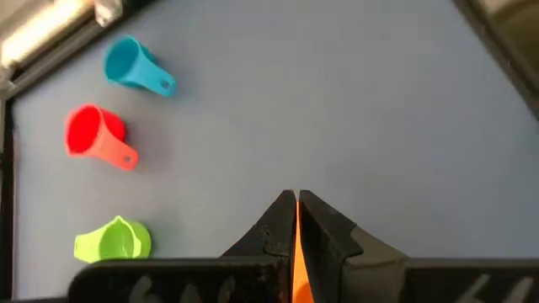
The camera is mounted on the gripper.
The vertical direction in the picture that takes the blue cup near (133, 71) to the orange measuring cup near (94, 127) is down.
to line up with the gripper, the blue cup near (133, 71) should go in the frame to the right.
Increasing the gripper's distance from the orange measuring cup near (94, 127) requires a lateral move to the right.
